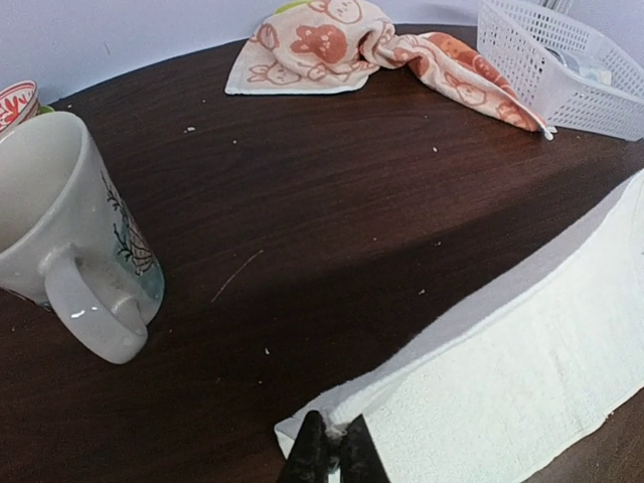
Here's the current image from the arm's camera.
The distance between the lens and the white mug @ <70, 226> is 11.3 cm.
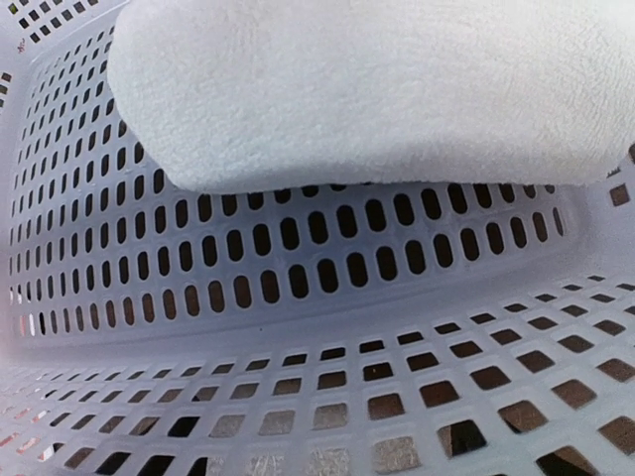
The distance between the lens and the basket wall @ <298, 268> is 14.0 cm.
